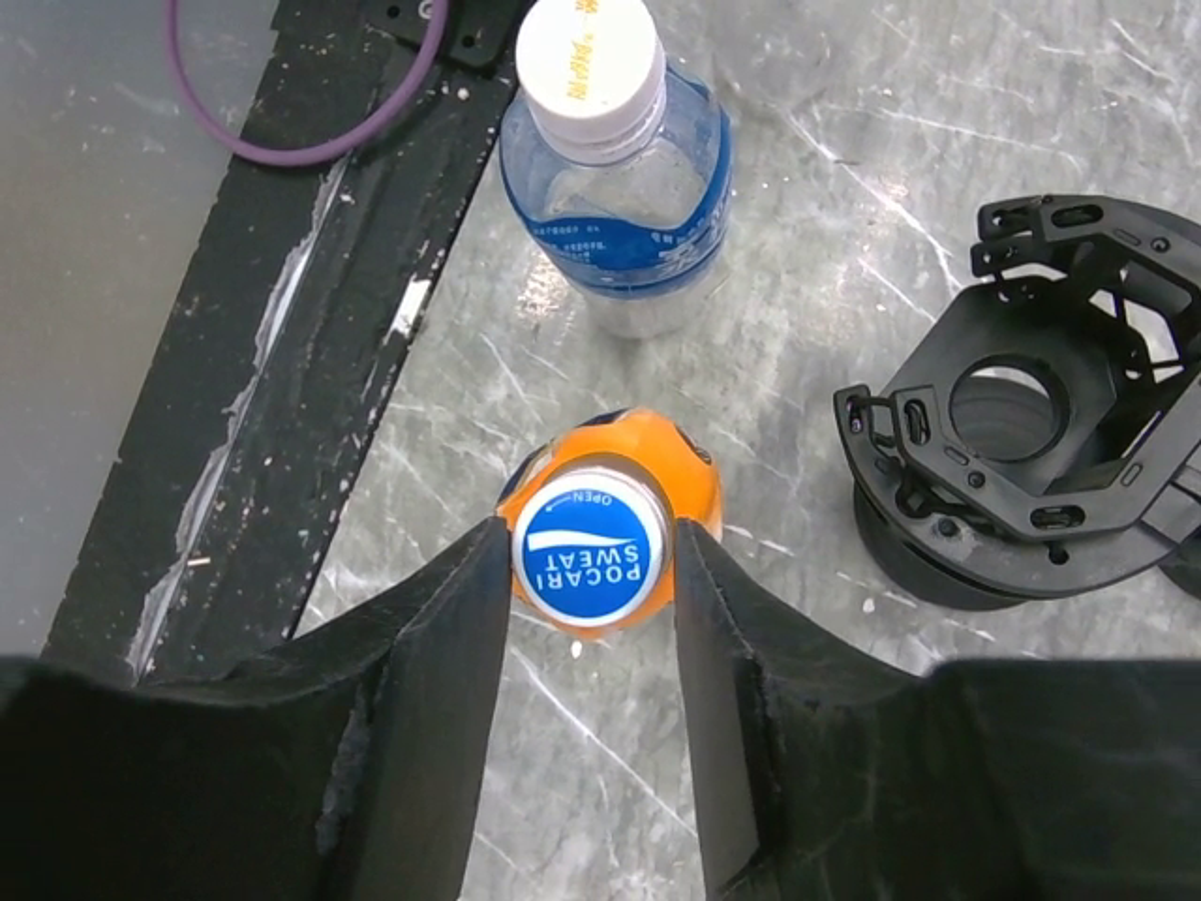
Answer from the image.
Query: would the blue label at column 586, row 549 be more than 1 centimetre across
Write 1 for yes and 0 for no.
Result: 1
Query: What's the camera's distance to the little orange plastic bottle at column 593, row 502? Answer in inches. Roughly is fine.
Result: Roughly 6 inches
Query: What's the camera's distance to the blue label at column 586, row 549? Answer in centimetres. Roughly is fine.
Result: Roughly 14 centimetres
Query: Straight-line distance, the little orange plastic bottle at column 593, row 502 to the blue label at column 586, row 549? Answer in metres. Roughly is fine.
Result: Roughly 0.01 metres
